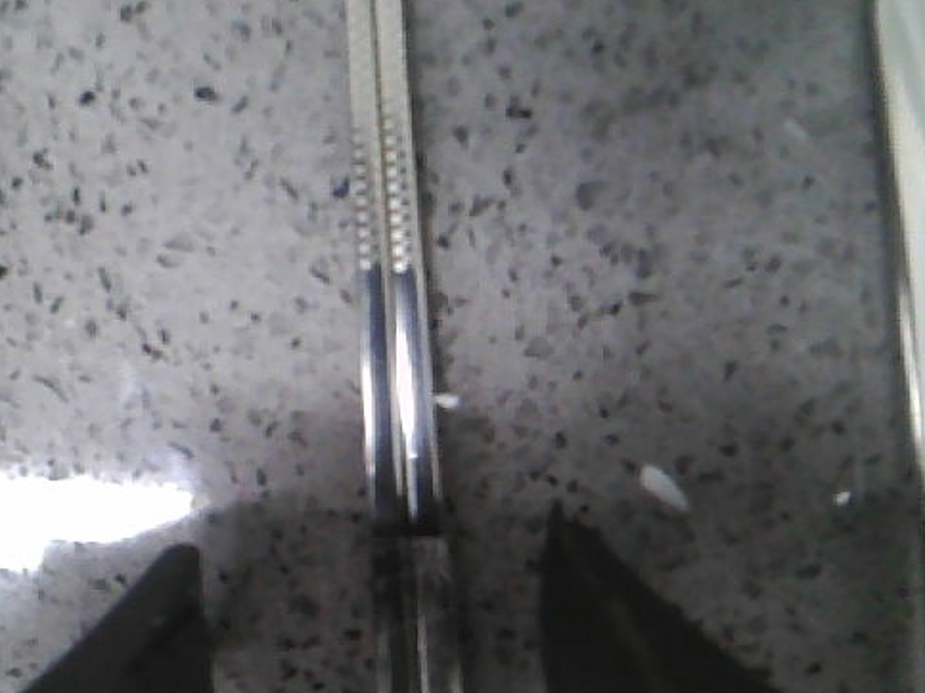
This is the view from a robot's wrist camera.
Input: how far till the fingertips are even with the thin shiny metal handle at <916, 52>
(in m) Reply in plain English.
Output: The fingertips would come level with the thin shiny metal handle at <916, 52> after a forward move of 0.027m.
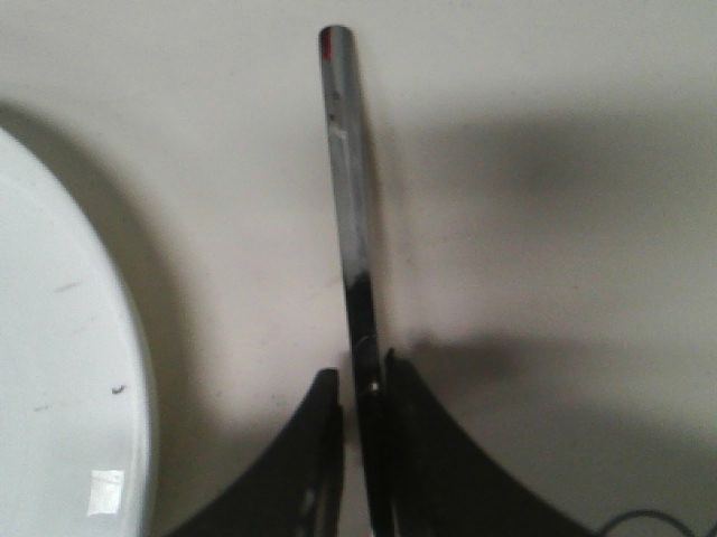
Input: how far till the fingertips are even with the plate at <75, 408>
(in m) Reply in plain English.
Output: The fingertips would come level with the plate at <75, 408> after a forward move of 0.018m.
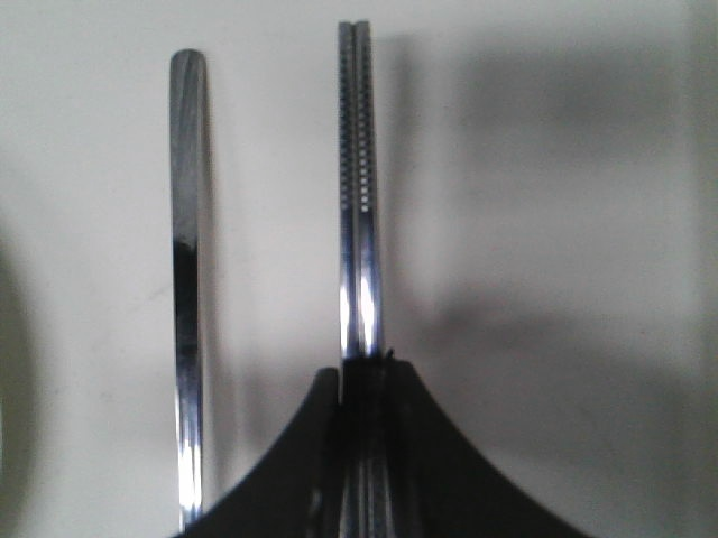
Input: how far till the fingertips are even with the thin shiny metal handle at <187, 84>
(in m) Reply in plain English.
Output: The fingertips would come level with the thin shiny metal handle at <187, 84> after a forward move of 0.060m.
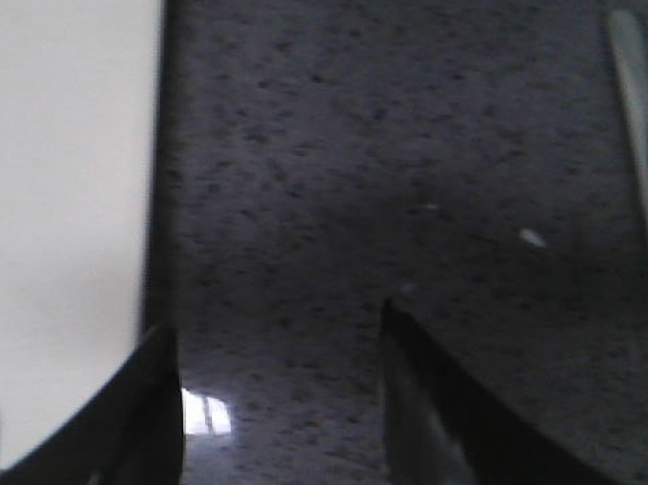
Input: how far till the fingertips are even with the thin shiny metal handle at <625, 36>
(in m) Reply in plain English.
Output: The fingertips would come level with the thin shiny metal handle at <625, 36> after a forward move of 0.105m.
